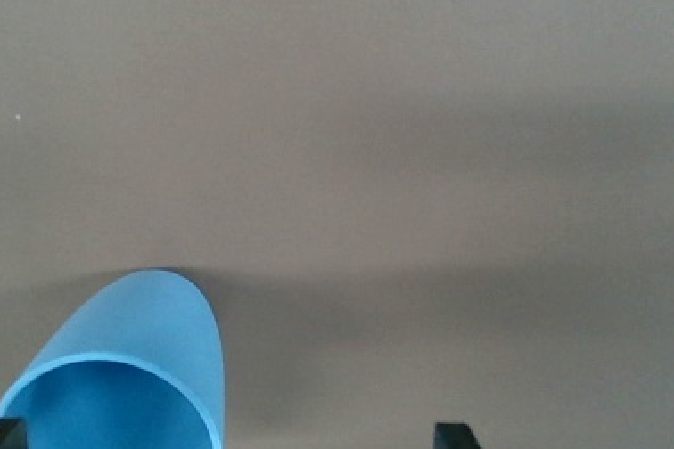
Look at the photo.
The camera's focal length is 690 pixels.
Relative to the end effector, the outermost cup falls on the left.
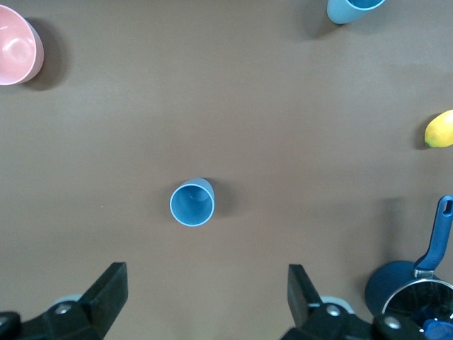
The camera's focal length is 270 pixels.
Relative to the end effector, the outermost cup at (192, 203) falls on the left.
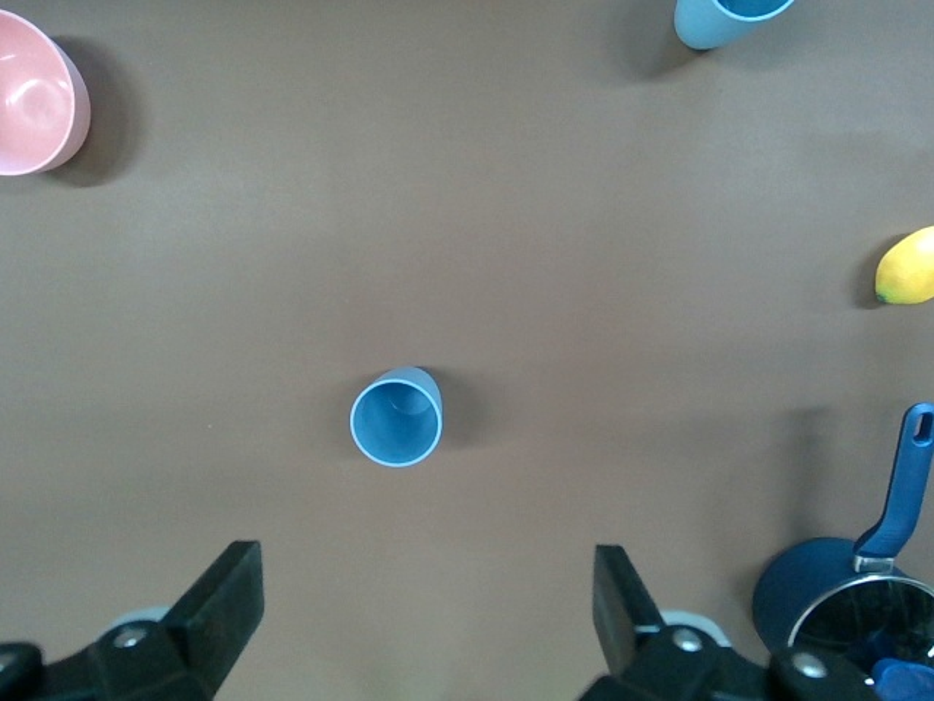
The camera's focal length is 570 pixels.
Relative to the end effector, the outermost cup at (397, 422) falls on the left.
